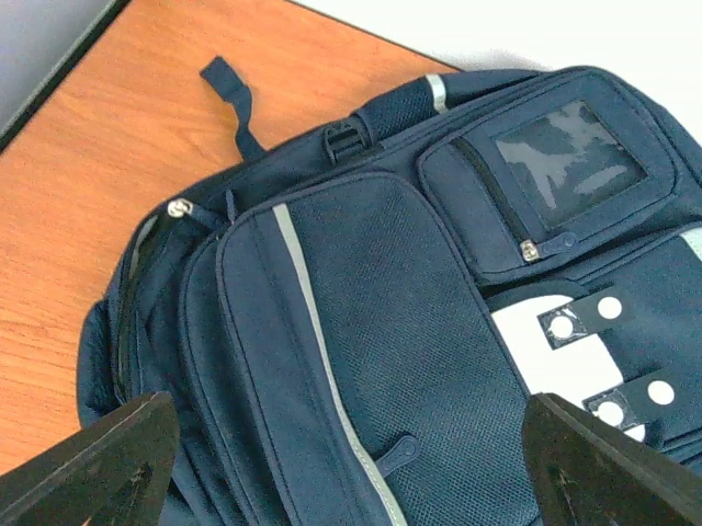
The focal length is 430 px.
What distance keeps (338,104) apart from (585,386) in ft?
1.02

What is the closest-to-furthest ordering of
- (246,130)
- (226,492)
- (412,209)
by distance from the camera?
1. (226,492)
2. (412,209)
3. (246,130)

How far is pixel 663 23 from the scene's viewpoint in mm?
371

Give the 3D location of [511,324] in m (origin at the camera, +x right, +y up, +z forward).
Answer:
(0.110, -0.040, 0.285)

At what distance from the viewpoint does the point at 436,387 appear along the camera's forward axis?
10.21 inches

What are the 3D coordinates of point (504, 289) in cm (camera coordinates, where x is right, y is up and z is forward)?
(10.8, -1.7, 29.5)

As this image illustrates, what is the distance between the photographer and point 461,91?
0.36m

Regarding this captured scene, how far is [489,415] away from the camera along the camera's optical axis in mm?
257

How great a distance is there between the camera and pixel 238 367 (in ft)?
0.81

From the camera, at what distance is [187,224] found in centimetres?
28.2

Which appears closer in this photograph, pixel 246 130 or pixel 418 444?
pixel 418 444

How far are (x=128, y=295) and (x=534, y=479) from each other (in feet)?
0.82

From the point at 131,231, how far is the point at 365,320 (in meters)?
0.19

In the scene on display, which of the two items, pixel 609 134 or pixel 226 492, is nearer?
pixel 226 492

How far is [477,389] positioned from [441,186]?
5.51 inches

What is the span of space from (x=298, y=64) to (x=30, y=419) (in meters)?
0.36

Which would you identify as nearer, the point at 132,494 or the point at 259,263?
the point at 132,494

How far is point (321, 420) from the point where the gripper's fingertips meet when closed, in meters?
0.15

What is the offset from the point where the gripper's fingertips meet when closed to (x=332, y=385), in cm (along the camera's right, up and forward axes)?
(-0.9, -3.5, 15.1)

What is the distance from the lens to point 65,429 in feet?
0.86

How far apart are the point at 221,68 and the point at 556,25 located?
315 millimetres

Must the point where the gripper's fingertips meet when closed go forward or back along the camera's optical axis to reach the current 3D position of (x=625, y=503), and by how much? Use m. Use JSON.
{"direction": "back", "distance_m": 0.035}

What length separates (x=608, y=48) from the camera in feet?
1.32

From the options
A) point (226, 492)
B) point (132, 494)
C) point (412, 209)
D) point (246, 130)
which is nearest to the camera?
point (132, 494)

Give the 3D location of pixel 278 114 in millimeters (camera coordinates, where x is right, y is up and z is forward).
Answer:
(-62, 136, 386)

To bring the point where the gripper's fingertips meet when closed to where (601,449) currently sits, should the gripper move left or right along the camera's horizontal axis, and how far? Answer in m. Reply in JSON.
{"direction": "right", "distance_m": 0.039}

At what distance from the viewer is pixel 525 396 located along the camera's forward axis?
264 millimetres
